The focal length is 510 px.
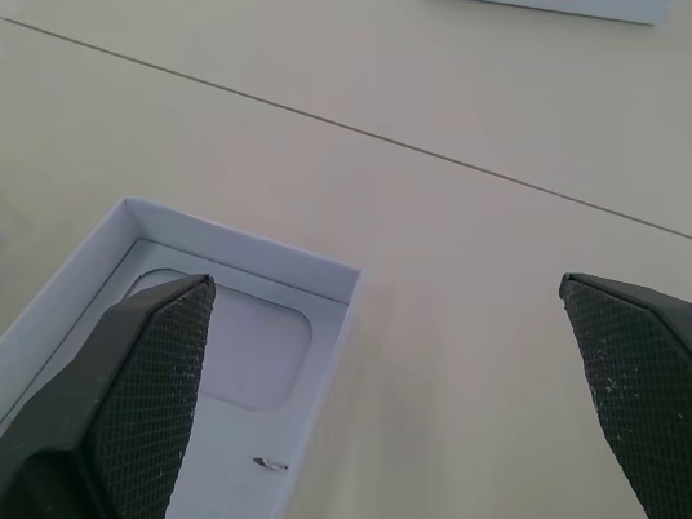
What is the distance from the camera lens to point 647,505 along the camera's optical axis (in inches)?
2.92

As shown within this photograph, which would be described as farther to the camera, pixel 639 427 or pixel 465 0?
pixel 465 0

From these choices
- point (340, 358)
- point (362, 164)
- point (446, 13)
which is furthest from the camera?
point (446, 13)

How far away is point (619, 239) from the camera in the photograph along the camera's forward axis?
0.802 feet

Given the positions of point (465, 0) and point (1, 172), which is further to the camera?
point (465, 0)

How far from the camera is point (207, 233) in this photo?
0.200 m

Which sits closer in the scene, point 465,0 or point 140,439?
point 140,439

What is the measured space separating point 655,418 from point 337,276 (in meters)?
0.133

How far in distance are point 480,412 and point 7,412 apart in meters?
0.158

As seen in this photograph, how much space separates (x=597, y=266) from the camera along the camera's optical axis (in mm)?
231

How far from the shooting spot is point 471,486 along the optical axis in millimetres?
165

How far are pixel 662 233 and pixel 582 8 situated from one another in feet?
0.721

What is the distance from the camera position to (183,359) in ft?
0.276

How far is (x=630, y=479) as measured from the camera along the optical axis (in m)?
0.079

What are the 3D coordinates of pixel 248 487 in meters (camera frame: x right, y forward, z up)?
(-0.030, 0.157, -0.070)

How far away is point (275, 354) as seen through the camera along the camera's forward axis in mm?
187

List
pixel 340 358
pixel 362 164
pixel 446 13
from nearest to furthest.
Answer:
pixel 340 358 < pixel 362 164 < pixel 446 13

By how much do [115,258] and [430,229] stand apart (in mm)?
135

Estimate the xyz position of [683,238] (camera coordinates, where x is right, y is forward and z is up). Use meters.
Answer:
(0.167, 0.250, 0.011)

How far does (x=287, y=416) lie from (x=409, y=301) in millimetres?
67

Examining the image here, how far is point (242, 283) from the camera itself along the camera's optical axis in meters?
0.204

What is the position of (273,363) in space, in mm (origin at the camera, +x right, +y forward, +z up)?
(-26, 184, -37)

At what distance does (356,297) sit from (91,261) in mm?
99
